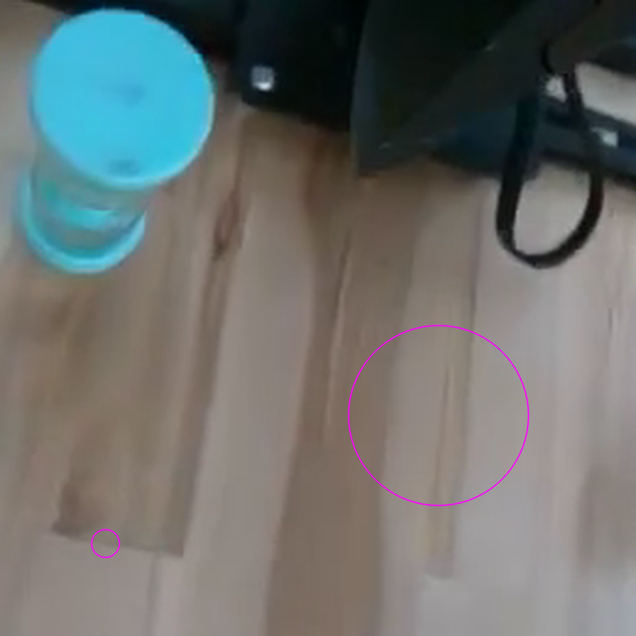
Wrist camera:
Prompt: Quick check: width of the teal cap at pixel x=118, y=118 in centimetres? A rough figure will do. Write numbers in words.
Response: Four centimetres.

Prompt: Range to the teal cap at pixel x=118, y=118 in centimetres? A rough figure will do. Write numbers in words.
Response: Eighteen centimetres.

